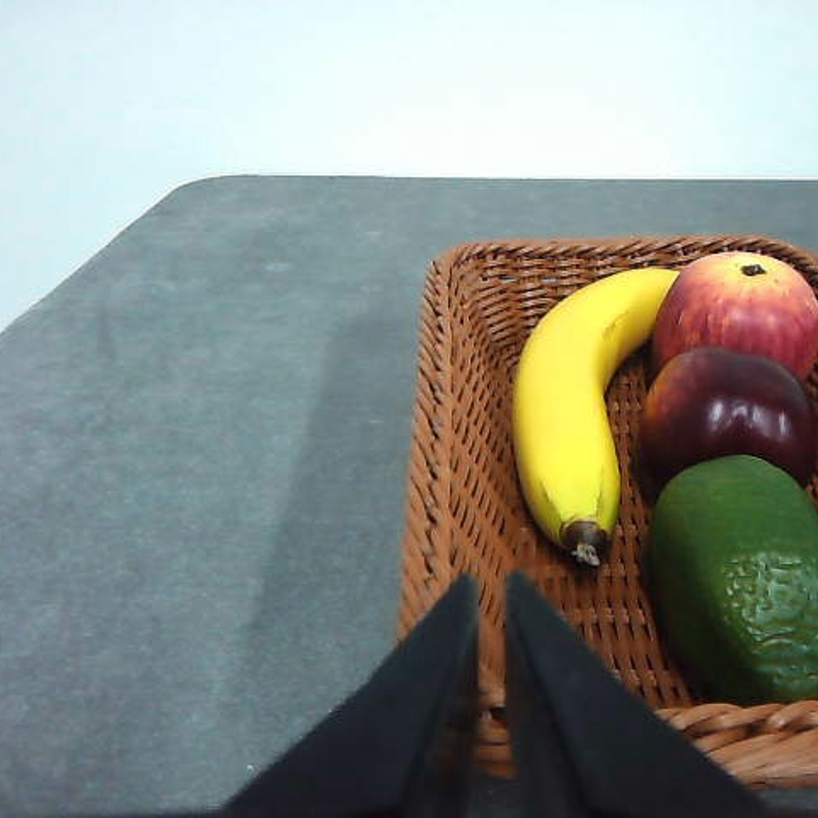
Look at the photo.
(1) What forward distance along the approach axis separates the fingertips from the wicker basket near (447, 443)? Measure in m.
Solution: Something like 0.129 meters.
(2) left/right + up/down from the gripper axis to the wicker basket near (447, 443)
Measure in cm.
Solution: The sideways and vertical offset from the gripper's axis to the wicker basket near (447, 443) is 1.6 centimeters left and 2.8 centimeters down.
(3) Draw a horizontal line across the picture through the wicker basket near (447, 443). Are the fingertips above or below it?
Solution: In the picture, the fingertips are below the wicker basket near (447, 443).
